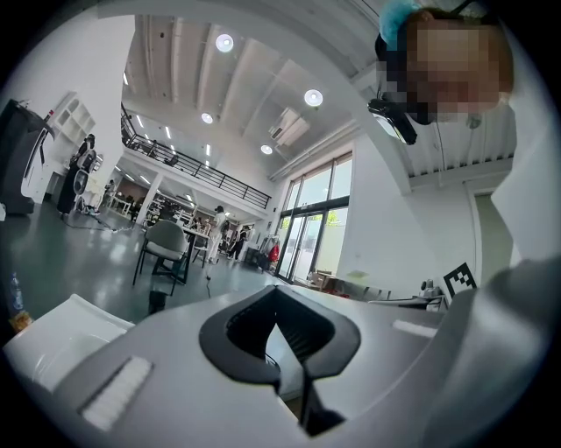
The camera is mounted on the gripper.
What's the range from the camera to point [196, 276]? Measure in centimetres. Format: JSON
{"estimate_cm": 207}
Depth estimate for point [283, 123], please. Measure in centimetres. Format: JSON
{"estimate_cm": 420}
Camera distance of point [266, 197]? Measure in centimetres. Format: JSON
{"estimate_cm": 724}
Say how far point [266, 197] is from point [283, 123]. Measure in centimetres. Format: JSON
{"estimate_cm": 388}
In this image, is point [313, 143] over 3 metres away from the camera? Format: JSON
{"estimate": true}
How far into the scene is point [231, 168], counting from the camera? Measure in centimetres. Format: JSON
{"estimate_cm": 629}
